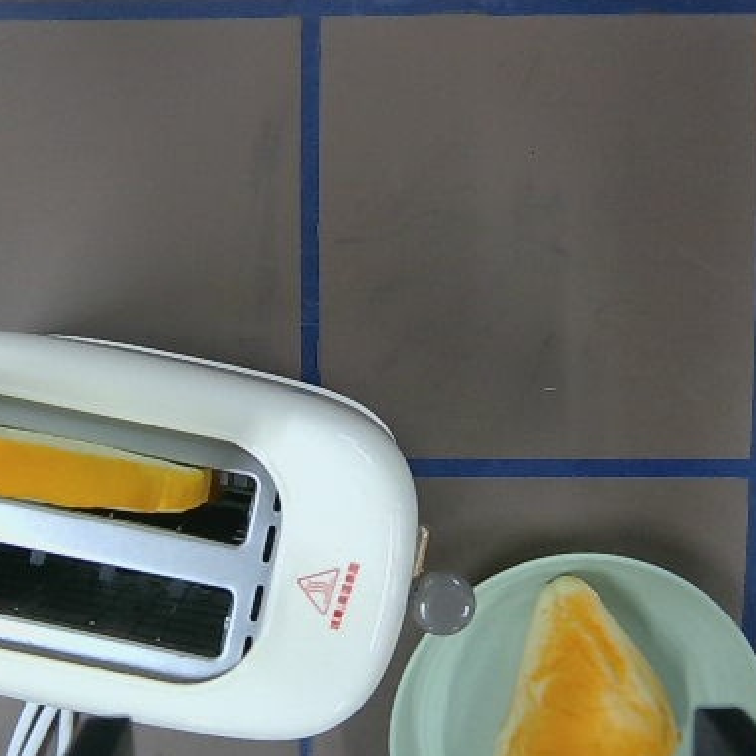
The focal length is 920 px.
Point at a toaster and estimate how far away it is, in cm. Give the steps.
Location: (236, 616)
Opposite edges: (73, 708), (145, 349)
Size in the image = √((145 - 73)² + (708 - 349)²) = 366 px
Real size ≈ 13.3 cm
Distance from the camera = focal length · real size / size in the image = 920 · 13.3 / 366 = 33.4 cm
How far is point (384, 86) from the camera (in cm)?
47.5
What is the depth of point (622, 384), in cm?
48.6
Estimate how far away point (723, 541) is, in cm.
49.3
